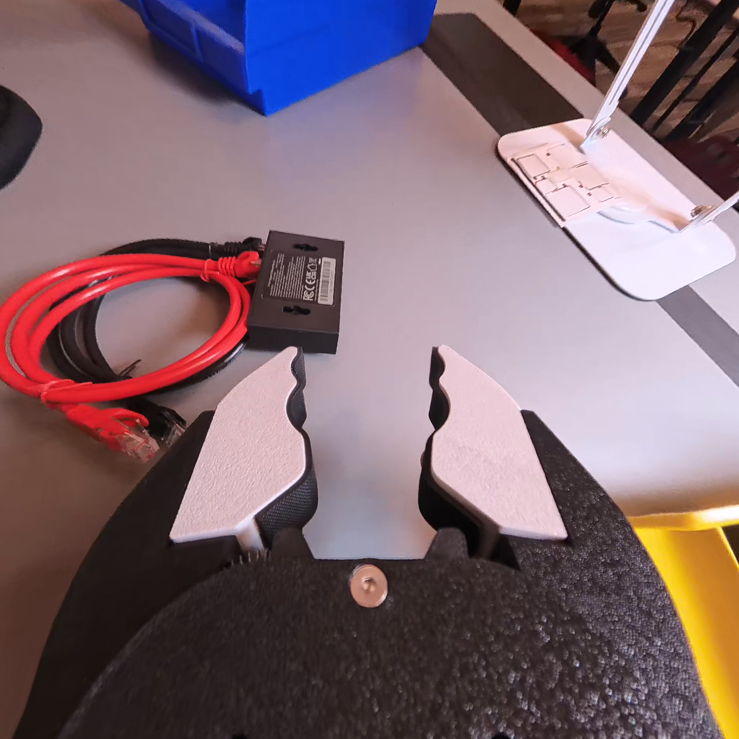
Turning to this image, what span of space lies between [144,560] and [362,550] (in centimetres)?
13.4

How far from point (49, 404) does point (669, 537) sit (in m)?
0.34

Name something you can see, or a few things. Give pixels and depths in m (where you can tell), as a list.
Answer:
- black switch (299, 291): 0.193 m
- blue bin (288, 48): 0.268 m
- black cord (80, 344)
- red cord (120, 320)
- grey table (440, 239): 0.267 m

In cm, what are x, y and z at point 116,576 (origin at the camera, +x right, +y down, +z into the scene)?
(-4.4, 3.6, 5.4)

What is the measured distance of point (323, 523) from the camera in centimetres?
17.1

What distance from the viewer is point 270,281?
0.633ft

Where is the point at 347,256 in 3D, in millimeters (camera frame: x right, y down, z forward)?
(-17, -90, 247)

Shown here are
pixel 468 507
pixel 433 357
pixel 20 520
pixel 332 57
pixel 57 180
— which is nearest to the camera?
pixel 468 507

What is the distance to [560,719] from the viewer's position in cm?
3.8

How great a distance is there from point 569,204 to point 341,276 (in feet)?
0.81

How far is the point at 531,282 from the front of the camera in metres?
0.26

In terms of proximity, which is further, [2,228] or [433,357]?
[2,228]

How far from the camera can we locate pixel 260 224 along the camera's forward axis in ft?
0.81

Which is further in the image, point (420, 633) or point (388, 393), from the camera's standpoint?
point (388, 393)

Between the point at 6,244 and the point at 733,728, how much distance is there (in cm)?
51.3

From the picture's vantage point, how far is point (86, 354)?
187 millimetres

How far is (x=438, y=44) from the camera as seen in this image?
40.1 cm

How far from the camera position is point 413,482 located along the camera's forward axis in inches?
7.32
